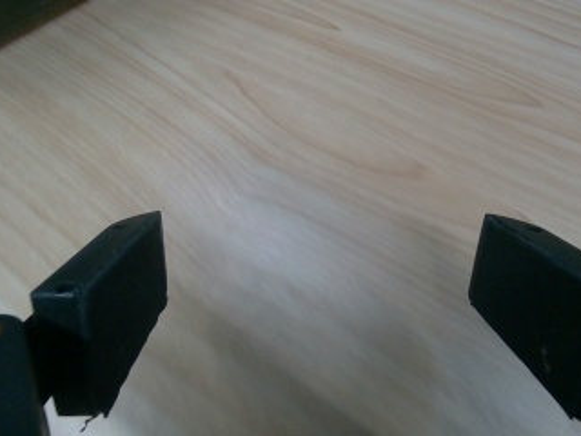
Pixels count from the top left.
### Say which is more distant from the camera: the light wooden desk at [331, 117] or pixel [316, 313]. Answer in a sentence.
The light wooden desk at [331, 117] is the farther one.

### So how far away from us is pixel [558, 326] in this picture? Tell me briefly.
Estimated at 7.2 cm.

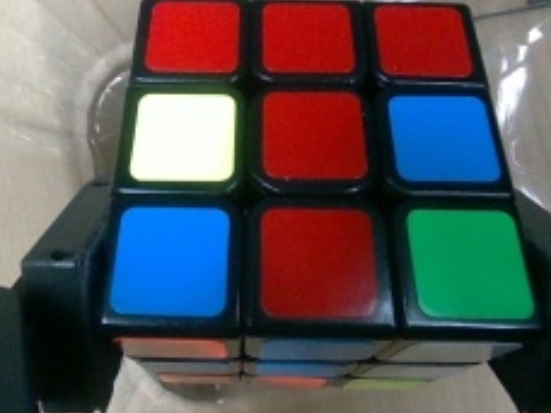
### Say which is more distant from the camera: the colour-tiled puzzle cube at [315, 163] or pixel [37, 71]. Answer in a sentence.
Pixel [37, 71] is the farther one.

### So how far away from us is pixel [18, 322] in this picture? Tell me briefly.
Estimated at 6.3 cm.

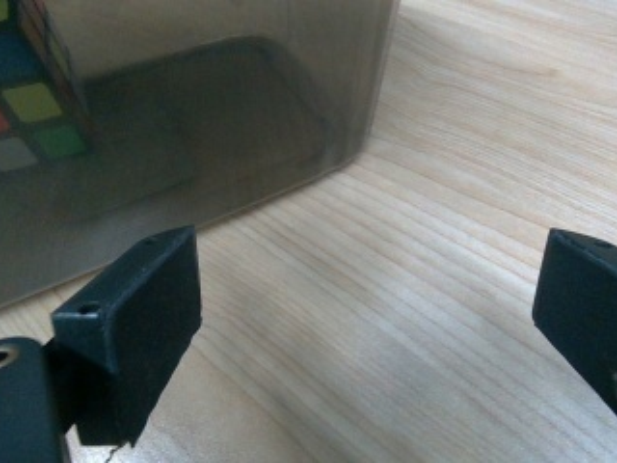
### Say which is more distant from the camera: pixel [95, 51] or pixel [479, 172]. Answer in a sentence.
Pixel [479, 172] is the farther one.

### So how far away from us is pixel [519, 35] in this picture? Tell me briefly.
Estimated at 23.3 cm.

